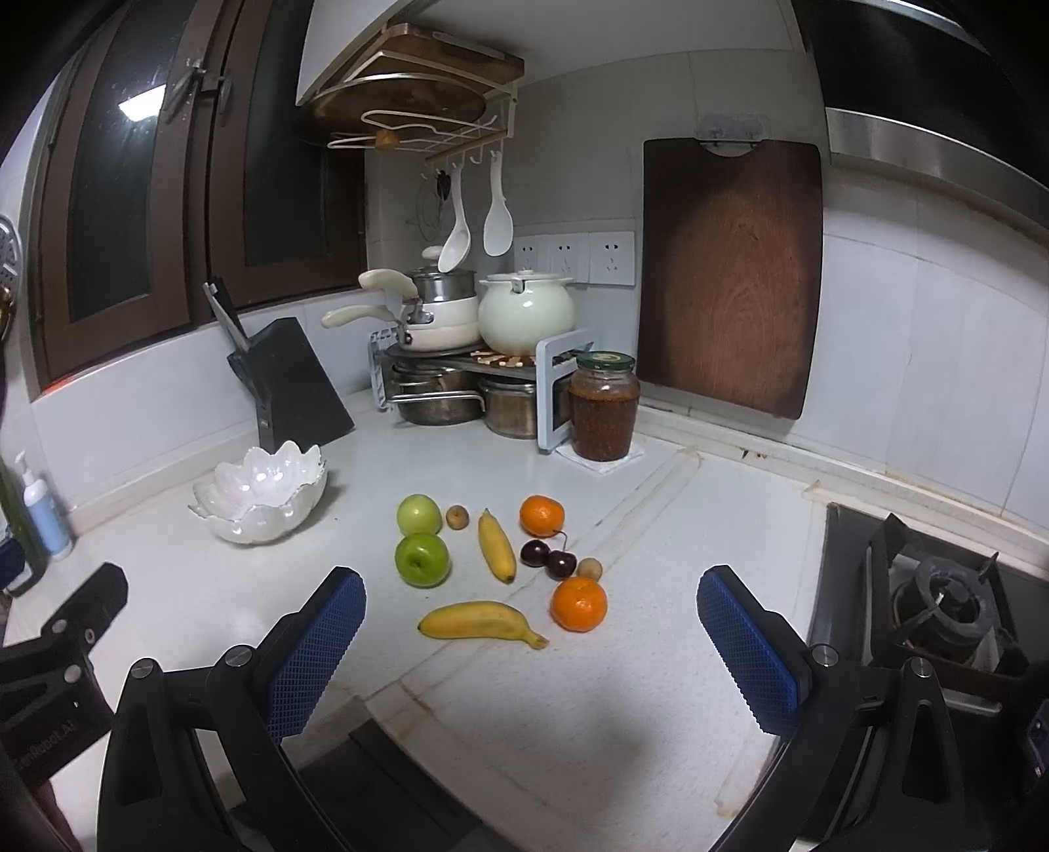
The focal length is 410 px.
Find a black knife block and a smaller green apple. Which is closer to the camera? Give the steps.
Black knife block: at (300, 406), depth ≈ 59.1 cm
Smaller green apple: at (420, 557), depth ≈ 33.8 cm
Compare the depths: 33.8 < 59.1
Answer: smaller green apple
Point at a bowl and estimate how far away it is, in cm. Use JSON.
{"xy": [267, 492], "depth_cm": 47.9}
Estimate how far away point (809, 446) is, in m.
0.494
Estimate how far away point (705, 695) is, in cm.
23.7
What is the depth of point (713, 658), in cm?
26.8
